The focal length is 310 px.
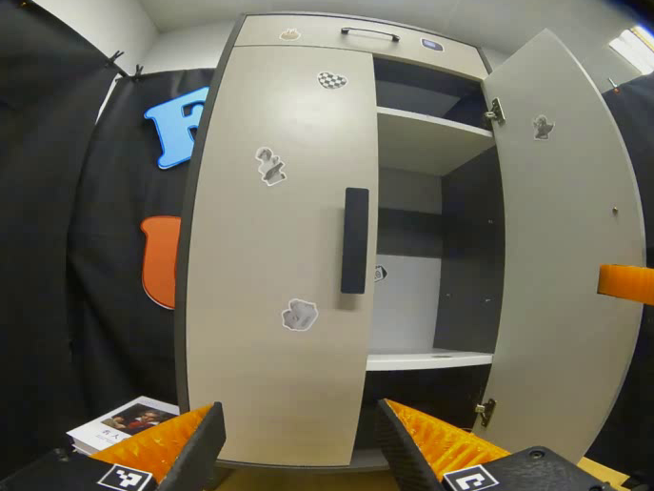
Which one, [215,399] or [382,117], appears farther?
[382,117]

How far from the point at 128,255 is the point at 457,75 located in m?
0.921

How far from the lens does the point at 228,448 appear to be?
1.106 feet

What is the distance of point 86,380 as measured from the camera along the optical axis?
0.636m

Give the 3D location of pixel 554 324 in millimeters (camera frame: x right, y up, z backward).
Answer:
(306, -107, -310)

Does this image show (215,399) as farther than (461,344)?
No

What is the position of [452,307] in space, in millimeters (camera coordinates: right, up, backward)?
(272, -144, -602)

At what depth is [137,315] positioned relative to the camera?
2.294ft

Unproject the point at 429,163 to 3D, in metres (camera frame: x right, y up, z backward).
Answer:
(0.218, 0.201, -0.603)

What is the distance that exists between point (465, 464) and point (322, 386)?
0.328 metres

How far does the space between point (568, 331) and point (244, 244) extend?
436 mm

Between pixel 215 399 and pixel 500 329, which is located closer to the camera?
pixel 215 399

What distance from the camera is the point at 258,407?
1.151 ft

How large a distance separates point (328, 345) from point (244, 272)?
0.499 feet

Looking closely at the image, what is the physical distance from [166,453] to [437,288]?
0.680m

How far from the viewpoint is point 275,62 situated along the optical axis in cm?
40.2

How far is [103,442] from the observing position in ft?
1.015

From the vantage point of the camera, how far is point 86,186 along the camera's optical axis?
2.296 ft

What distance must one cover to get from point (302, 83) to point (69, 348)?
941 mm

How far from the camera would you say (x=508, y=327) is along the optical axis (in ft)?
1.338

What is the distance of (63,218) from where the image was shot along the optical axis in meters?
0.620
